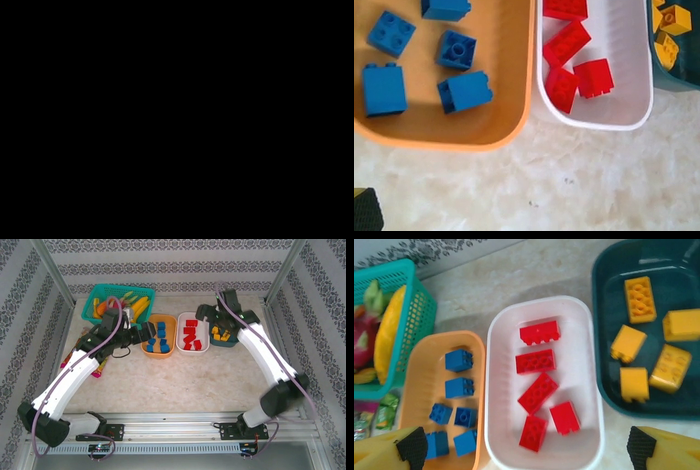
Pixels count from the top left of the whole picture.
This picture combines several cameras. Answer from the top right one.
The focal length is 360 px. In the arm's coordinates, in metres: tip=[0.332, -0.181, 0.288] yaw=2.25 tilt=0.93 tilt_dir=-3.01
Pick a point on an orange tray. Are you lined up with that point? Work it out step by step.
Orange tray: pixel (512, 19)
Going straight down, the gripper lands at: (373, 194)
Offset right in the image ≈ 0.107 m
Offset up in the image ≈ 0.180 m
Image right, in the arm's axes = (cos(yaw), sin(yaw)) = (cos(2.25), sin(2.25)) = (-0.628, 0.778)
Image up, in the arm's axes = (-sin(yaw), cos(yaw)) = (-0.778, -0.628)
Move = offset right × image right + offset up × image up = 0.107 × (-0.628, 0.778) + 0.180 × (-0.778, -0.628) = (-0.207, -0.030) m
Goal = tip + move = (0.332, -0.181) + (-0.207, -0.030) = (0.125, -0.211) m
Distance to move = √((-0.207)² + (-0.030)²) = 0.209 m
Lined up (within 0.02 m)? 0.209 ≥ 0.02, so no
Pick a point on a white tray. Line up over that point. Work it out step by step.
White tray: pixel (631, 38)
Going straight down, the gripper lands at: (373, 194)
Offset right in the image ≈ 0.275 m
Offset up in the image ≈ 0.196 m
Image right, in the arm's axes = (cos(yaw), sin(yaw)) = (cos(2.25), sin(2.25)) = (-0.628, 0.778)
Image up, in the arm's axes = (-sin(yaw), cos(yaw)) = (-0.778, -0.628)
Move = offset right × image right + offset up × image up = 0.275 × (-0.628, 0.778) + 0.196 × (-0.778, -0.628) = (-0.325, 0.091) m
Goal = tip + move = (0.332, -0.181) + (-0.325, 0.091) = (0.007, -0.090) m
Distance to move = √((-0.325)² + 0.091²) = 0.337 m
Lined up before moving (within 0.02 m)? 0.337 ≥ 0.02, so no
